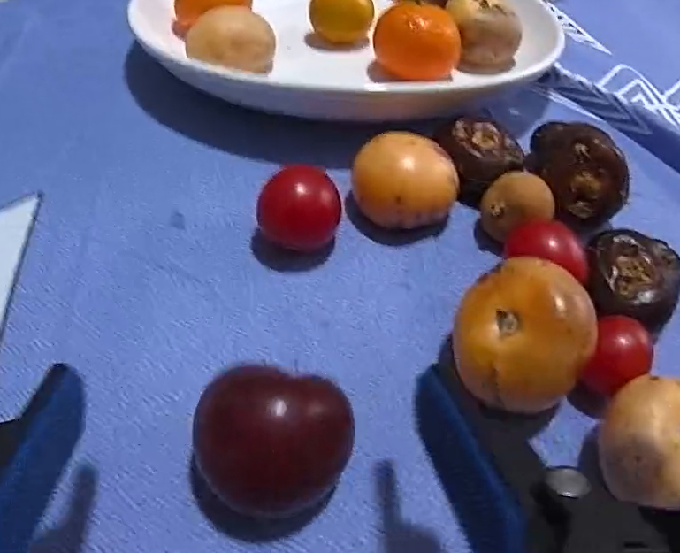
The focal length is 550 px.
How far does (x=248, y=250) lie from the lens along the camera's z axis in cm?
19.9

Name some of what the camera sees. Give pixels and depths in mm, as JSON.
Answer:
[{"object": "blue tablecloth", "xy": [124, 146], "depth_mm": 238}, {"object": "white plate", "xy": [538, 66], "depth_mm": 233}, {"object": "large orange fruit", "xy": [523, 335], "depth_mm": 144}, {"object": "dark red plum", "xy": [271, 438], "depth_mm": 116}, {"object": "red tomato", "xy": [298, 208], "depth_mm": 182}]

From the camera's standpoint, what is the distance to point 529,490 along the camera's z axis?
0.08 metres

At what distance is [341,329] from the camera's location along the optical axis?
0.18 m

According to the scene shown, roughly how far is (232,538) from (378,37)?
0.23 m

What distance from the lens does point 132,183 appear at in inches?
8.68

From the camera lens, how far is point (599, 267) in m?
0.18

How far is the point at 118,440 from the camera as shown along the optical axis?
5.79 inches

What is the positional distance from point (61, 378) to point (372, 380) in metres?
0.09

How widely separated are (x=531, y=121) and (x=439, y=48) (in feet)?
0.21

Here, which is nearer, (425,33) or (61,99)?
(425,33)

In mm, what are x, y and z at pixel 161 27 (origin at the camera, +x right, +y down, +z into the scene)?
(-101, -145, 281)

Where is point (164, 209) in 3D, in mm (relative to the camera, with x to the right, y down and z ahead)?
(-71, -27, 211)

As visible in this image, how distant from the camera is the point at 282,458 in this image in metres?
0.12

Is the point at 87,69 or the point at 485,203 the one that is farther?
the point at 87,69

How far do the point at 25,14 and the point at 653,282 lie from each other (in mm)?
459

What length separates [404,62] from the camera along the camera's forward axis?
0.825ft

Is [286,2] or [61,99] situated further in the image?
[286,2]
